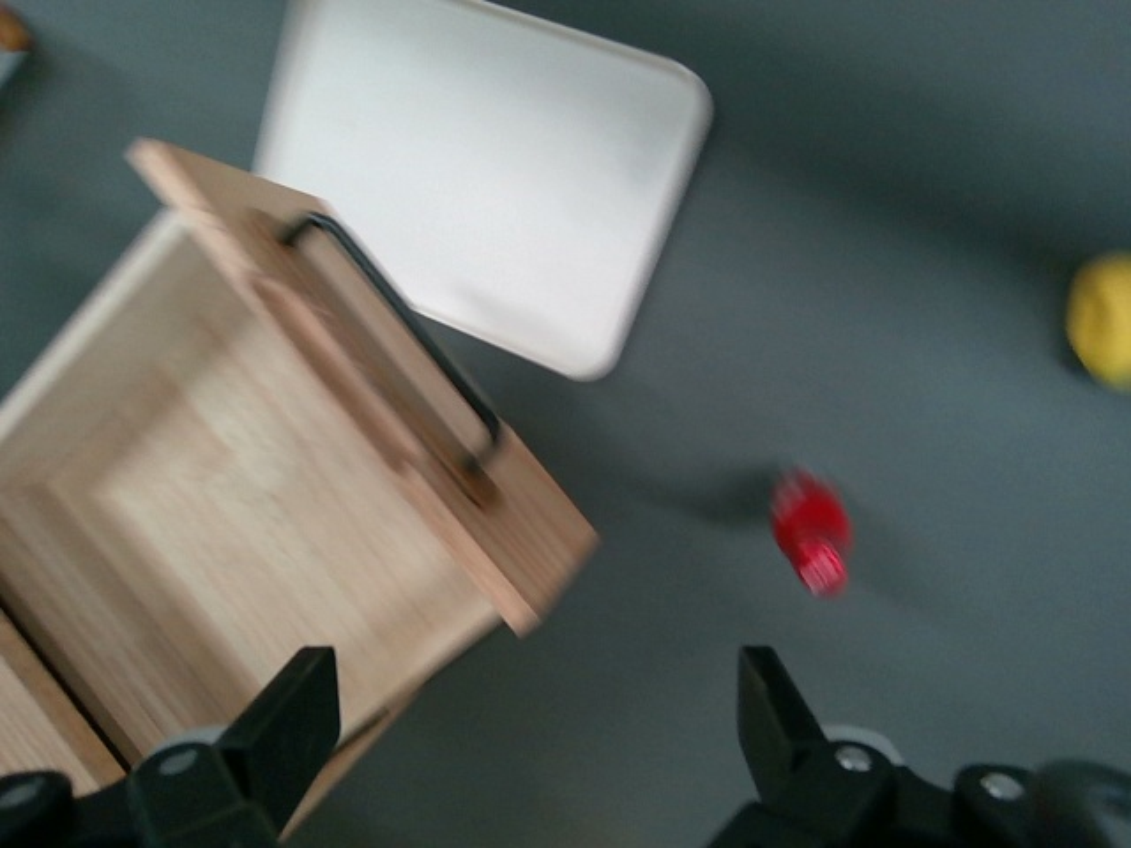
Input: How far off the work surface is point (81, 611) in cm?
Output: about 27.3 centimeters
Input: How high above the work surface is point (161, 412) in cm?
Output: about 25.1 centimeters
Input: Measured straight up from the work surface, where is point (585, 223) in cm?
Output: about 0.0 centimeters
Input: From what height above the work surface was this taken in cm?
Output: about 59.8 centimeters
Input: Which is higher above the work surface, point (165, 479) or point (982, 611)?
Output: point (165, 479)
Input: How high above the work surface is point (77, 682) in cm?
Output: about 29.4 centimeters
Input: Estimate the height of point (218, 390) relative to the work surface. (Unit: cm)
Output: about 25.2 centimeters
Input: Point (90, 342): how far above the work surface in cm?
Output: about 31.6 centimeters
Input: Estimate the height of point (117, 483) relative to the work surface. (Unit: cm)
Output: about 25.2 centimeters
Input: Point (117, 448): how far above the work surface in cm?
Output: about 25.1 centimeters
